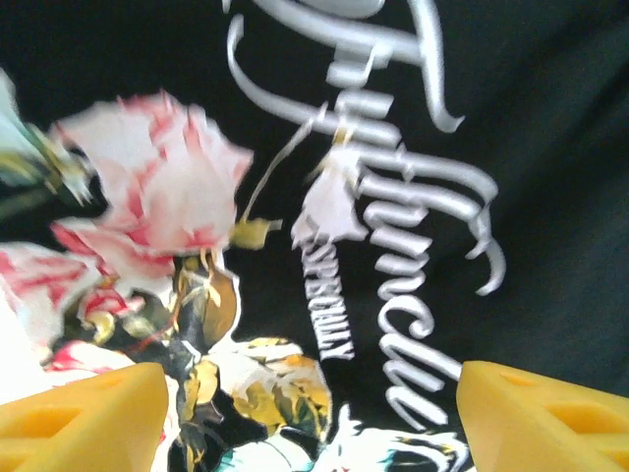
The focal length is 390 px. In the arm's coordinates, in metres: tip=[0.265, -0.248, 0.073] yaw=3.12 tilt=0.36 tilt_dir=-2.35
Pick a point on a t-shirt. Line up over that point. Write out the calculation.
T-shirt: at (291, 92)
Going straight down, the gripper lands at: (275, 305)
Offset right in the picture: about 0.005 m
Offset up in the picture: about 0.074 m
Picture right, in the arm's axes = (cos(yaw), sin(yaw)) = (cos(3.12), sin(3.12)) = (-1.000, 0.022)
Picture up, in the arm's axes = (-sin(yaw), cos(yaw)) = (-0.022, -1.000)
Move = offset right * picture right + offset up * picture up = 0.005 * (-1.000, 0.022) + 0.074 * (-0.022, -1.000) = (-0.007, -0.074) m
Target = tip + move = (0.265, -0.248) + (-0.007, -0.074) = (0.258, -0.322) m
Length of the move = sqrt((-0.007)^2 + (-0.074)^2) = 0.074 m
Already lined up (within 0.02 m)? 0.074 >= 0.02, so no
